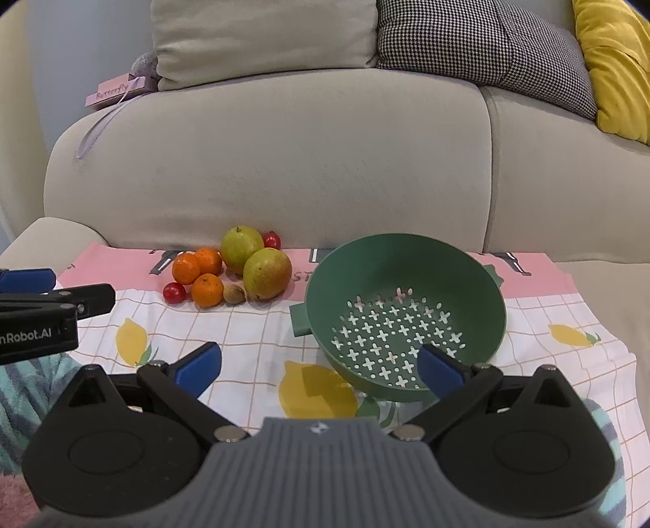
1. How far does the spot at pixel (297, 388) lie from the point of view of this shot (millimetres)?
About 291 millimetres from the camera.
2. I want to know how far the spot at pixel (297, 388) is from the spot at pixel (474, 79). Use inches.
About 21.9 inches.
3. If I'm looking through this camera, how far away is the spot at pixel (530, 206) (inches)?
The spot at pixel (530, 206) sits about 17.0 inches away.
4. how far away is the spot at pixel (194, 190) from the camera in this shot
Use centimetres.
That's 46.0 centimetres.
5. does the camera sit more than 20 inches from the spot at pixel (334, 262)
No.
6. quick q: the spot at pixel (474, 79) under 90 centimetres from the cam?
Yes.
